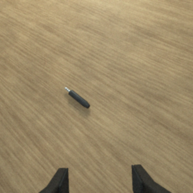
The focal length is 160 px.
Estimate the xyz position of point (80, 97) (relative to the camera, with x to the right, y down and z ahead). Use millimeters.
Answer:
(-25, 1, 247)

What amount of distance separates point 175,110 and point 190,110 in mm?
20

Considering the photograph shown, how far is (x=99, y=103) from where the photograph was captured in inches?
9.80

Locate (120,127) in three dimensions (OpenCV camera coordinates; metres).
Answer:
(0.034, 0.044, 0.224)

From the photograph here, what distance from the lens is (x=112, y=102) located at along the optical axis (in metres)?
0.247

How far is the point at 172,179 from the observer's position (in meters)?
0.185

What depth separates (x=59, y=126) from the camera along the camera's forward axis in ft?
0.770

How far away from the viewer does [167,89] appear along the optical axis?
0.817ft

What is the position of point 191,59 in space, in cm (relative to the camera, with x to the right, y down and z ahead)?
(16.5, -6.4, 27.6)

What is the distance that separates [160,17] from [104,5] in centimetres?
14.1

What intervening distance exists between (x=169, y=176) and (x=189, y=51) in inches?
8.63

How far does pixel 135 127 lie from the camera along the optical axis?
0.222 metres

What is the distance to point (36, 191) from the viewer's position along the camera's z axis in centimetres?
19.3

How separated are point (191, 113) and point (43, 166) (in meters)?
0.215

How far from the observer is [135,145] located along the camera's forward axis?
0.686 feet

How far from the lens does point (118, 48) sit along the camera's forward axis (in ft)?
1.018

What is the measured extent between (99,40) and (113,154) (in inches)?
8.95
